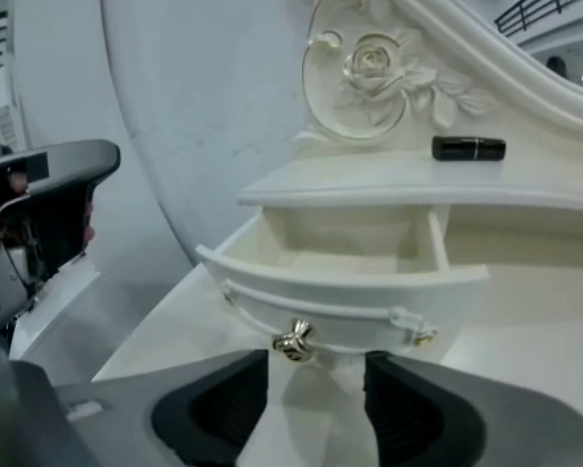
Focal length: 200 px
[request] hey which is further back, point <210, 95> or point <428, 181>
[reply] Point <210, 95>
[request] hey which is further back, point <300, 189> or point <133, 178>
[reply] Point <133, 178>
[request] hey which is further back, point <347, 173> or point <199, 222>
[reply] Point <199, 222>
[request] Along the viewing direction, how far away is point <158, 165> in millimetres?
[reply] 468 millimeters
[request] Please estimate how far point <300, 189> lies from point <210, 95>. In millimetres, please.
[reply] 312 millimeters
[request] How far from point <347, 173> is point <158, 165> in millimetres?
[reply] 513 millimeters
